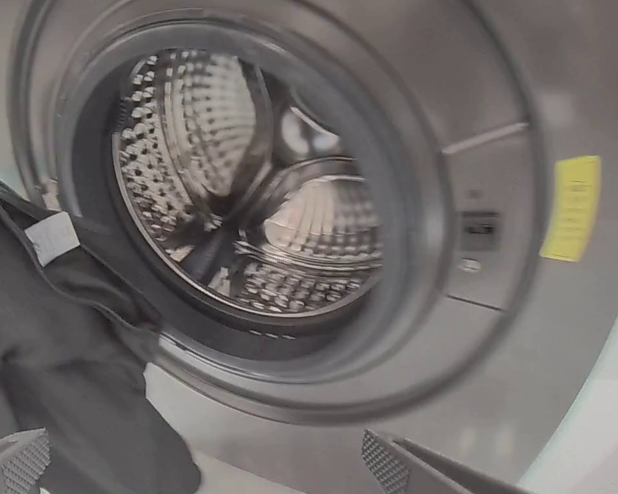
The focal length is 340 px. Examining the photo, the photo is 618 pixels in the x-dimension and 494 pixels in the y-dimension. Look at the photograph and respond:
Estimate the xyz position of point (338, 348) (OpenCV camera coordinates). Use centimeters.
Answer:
(2.6, 8.0, 27.3)

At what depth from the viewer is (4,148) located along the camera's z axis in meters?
0.26

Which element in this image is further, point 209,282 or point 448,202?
point 209,282

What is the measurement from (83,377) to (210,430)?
0.36 m

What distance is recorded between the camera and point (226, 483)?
0.49 metres

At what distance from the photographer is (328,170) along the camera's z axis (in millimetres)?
504

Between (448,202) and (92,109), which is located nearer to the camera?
(448,202)

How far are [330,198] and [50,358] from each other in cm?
45.2

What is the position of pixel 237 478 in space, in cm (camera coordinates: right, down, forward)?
(-9.8, 39.6, 50.0)

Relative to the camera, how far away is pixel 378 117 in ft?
0.56

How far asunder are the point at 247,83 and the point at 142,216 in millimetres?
243

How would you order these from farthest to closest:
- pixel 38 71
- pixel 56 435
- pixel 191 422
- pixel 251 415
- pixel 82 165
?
1. pixel 191 422
2. pixel 251 415
3. pixel 82 165
4. pixel 38 71
5. pixel 56 435

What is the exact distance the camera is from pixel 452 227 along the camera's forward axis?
193 mm

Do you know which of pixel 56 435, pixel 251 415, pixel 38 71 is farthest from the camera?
pixel 251 415

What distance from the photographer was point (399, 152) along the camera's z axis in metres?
0.18

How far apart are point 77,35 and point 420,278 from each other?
11.29 inches

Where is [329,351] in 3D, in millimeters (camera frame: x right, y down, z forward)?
(20, 86, 281)

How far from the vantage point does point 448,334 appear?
0.23 m

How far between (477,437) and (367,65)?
0.956 feet

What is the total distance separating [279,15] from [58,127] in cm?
21.4

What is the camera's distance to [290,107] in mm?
462

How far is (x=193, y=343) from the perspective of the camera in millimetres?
347
